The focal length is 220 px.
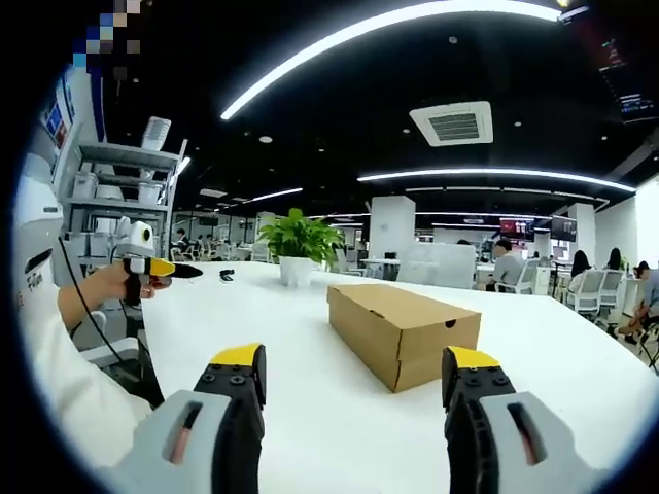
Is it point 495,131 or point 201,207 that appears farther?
point 201,207

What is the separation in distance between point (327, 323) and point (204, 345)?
286 mm

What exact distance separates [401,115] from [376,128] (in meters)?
0.454

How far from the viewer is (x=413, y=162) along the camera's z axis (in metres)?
3.571

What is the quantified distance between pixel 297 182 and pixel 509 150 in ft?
14.931

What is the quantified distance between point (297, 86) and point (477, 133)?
7.463ft

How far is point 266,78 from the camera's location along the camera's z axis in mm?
1556

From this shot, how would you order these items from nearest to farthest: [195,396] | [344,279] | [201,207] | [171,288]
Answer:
1. [195,396]
2. [171,288]
3. [344,279]
4. [201,207]

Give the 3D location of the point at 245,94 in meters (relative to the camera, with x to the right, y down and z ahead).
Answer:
(-1.129, -1.762, 1.750)

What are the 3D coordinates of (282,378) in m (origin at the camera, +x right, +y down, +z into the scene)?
(-0.087, 0.174, 0.250)

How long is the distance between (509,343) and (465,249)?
34.04 inches

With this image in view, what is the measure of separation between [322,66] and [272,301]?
7.386 feet

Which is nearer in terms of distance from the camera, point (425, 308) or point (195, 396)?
point (195, 396)

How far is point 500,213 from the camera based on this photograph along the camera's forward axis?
4727 millimetres

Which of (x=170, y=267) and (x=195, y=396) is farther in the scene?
(x=170, y=267)

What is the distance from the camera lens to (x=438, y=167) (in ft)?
11.713

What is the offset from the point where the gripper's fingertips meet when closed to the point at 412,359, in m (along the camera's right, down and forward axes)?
(0.069, 0.076, 0.103)

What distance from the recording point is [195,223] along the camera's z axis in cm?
483.9

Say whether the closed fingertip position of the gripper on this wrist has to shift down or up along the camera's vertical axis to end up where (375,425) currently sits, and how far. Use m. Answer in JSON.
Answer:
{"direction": "down", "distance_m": 0.126}

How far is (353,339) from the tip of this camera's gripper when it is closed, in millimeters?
245

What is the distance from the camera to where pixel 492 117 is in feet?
6.129

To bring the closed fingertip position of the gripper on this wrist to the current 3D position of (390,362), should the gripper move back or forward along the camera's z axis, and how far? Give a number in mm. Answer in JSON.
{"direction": "forward", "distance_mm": 110}

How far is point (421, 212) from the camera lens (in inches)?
221.32

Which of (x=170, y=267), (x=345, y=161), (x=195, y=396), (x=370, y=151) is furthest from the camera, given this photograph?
(x=345, y=161)

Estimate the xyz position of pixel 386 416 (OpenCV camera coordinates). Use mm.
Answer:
(44, 182, 184)

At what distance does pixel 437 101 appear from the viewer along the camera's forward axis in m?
1.810

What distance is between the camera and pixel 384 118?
246.0cm
